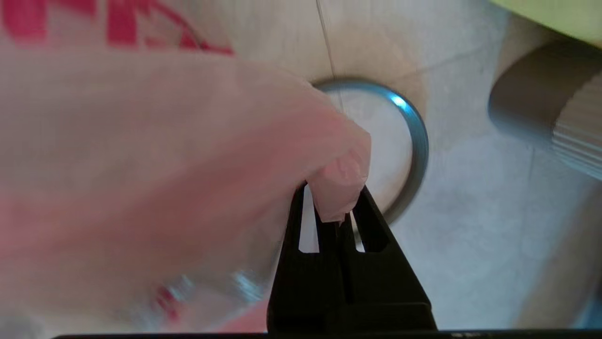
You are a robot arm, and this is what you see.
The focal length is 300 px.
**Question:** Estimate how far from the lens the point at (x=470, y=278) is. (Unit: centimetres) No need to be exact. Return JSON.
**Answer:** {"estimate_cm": 62}

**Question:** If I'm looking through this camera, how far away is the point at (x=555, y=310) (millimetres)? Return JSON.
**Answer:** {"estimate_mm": 812}

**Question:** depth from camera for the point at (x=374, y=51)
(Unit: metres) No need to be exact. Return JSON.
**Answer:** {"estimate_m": 0.35}

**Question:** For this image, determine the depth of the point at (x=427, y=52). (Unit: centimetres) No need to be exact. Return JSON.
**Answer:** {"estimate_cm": 37}

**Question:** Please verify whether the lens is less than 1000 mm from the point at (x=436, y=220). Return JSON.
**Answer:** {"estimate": true}

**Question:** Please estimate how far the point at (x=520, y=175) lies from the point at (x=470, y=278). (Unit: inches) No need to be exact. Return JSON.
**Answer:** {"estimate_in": 10}

